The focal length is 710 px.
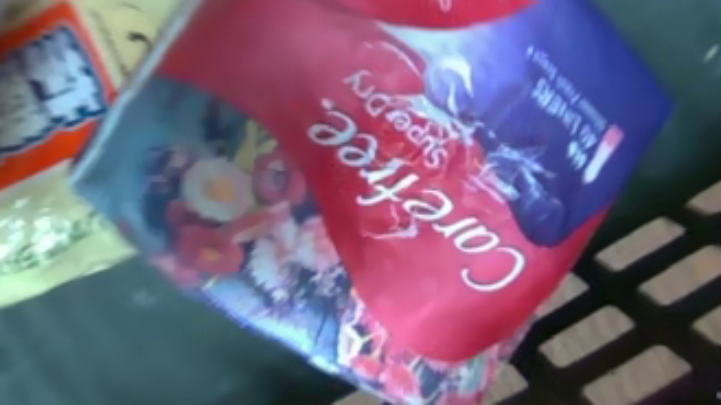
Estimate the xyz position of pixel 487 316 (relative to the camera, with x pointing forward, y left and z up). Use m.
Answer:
(0.196, -0.033, -0.030)

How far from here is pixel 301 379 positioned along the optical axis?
0.257 meters

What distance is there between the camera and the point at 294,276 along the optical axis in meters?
0.164

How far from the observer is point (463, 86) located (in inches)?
6.71

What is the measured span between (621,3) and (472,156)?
114 millimetres

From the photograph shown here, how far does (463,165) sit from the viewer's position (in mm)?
177

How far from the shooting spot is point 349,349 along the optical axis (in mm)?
179

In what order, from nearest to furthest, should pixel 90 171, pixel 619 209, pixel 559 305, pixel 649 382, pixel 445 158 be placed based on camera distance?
pixel 90 171, pixel 445 158, pixel 649 382, pixel 559 305, pixel 619 209

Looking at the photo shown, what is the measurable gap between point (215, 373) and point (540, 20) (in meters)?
0.161

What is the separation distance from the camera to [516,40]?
0.175m

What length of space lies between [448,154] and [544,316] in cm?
8.9

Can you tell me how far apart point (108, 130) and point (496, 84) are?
0.300ft

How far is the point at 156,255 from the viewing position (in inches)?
5.89

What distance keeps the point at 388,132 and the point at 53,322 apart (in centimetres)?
14.3

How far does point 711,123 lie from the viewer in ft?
0.874

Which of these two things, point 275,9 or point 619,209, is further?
point 619,209

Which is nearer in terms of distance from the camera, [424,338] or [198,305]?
[424,338]

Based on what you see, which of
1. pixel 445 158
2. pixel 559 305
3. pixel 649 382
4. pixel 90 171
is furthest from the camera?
pixel 559 305

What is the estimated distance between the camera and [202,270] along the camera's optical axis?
0.502ft

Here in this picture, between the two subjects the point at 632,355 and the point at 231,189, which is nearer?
the point at 231,189

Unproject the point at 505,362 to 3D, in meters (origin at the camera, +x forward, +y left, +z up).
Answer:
(0.213, -0.040, -0.046)

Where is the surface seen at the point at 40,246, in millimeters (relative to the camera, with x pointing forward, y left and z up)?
(181, 85, -12)

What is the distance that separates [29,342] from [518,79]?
0.588ft
